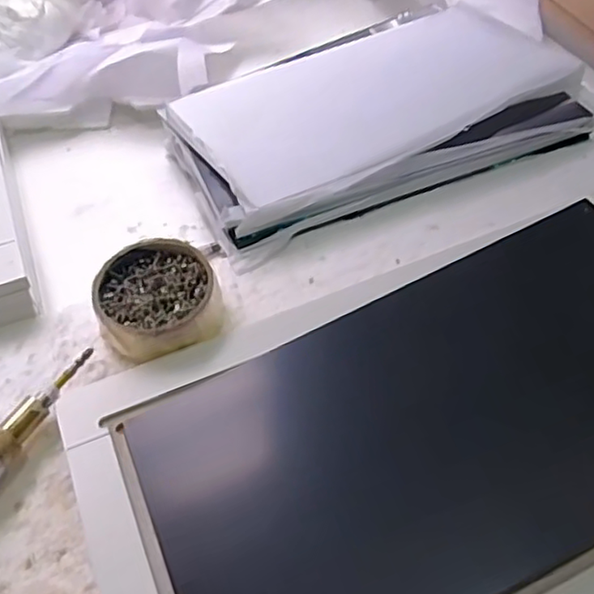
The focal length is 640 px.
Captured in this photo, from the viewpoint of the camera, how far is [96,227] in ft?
1.84

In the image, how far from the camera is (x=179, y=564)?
1.13 m

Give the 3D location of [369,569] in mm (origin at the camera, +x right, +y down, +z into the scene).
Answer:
(128, 475, 1124)

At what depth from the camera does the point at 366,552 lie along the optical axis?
44.37 inches

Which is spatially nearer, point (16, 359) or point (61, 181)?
point (16, 359)

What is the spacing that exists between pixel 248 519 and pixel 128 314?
32.79 inches

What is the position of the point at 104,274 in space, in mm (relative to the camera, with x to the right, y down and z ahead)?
(-137, -17, 455)

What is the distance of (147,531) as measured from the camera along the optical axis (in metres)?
0.36

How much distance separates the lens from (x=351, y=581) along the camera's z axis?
1133mm

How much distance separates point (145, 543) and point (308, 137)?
0.35 m

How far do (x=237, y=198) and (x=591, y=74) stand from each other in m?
0.46

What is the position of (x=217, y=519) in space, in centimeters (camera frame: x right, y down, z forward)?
(-14.4, 40.3, 116.7)

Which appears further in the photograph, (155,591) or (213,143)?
(213,143)

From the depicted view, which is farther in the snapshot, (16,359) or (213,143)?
(213,143)

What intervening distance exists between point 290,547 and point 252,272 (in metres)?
0.81

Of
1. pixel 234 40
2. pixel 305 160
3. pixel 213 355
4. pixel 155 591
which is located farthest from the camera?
pixel 234 40

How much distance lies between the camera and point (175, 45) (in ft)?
2.03

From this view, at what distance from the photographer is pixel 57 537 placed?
14.70 inches

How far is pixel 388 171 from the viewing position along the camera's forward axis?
0.54 meters

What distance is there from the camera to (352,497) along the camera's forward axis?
114.5 centimetres

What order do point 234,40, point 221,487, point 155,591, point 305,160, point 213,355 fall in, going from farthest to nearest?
point 221,487
point 234,40
point 305,160
point 213,355
point 155,591

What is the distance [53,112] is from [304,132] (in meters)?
0.27

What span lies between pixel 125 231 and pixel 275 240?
142 mm
